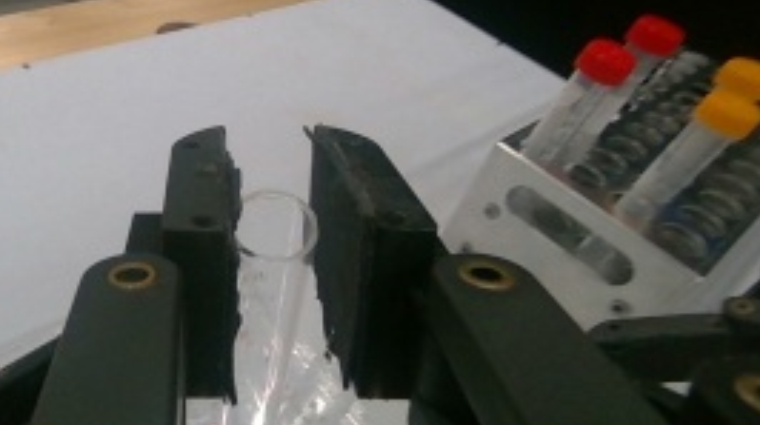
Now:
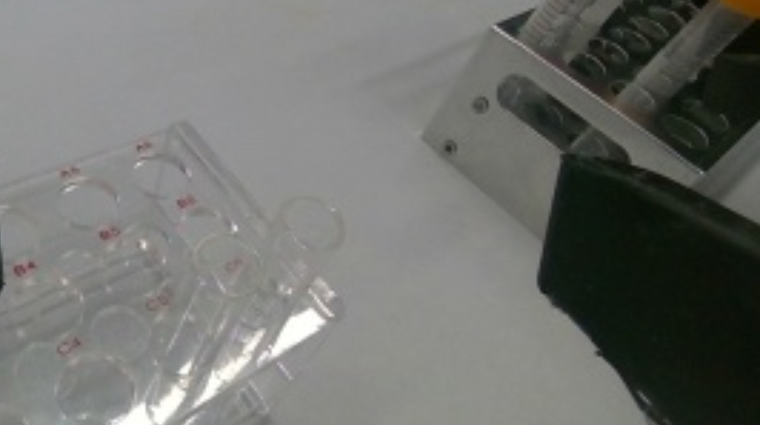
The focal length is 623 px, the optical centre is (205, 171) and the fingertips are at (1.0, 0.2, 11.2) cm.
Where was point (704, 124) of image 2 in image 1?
[701, 230]
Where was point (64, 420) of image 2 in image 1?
out of view
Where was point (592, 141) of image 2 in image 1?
[598, 244]
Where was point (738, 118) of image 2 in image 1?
[734, 221]
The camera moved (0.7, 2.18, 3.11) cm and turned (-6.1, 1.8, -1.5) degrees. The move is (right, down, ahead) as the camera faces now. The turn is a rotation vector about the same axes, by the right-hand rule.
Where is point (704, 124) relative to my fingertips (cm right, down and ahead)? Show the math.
In image 1: (701, 230)
Lens distortion: small
Without the rotation = (701, 230) rotated by (6.1, -1.8, 1.5) degrees = (666, 175)
Parallax in y = 175 - 124 = 51 px
Pixels from centre = 175 - 171 = 4 px
Depth = (focal length * move down - pixels from centre * move ahead) / parallax = (623 * 2.18 - 4 * 3.11) / 51 = (1358.14 - 12.44) / 51 = 1345.7 / 51 = 26.4 cm
Right of the camera ~ 21.4 cm
Down from the camera ~ -2.0 cm
Offset = (right, down, depth) - fingertips = (21.4, -2.0, 26.4) - (1.0, 0.2, 11.2) = (20.4, -2.2, 15.2) cm
Would the fingertips close on that exact spot? no
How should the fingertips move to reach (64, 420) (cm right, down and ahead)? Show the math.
In image 1: out of view, so can't triangulate
Depth ~ 13.3 cm
Right of the camera = (x - centre x) * depth / focal length = (64 - 205) * 13.3 / 623 = -3.0 cm
Down from the camera = (y - centre y) * depth / focal length = (420 - 171) * 13.3 / 623 = 5.3 cm
Offset = (right, down, depth) - fingertips = (-3.0, 5.3, 13.3) - (1.0, 0.2, 11.2) = (-4.0, 5.1, 2.1) cm
Would the fingertips close on that exact spot? no
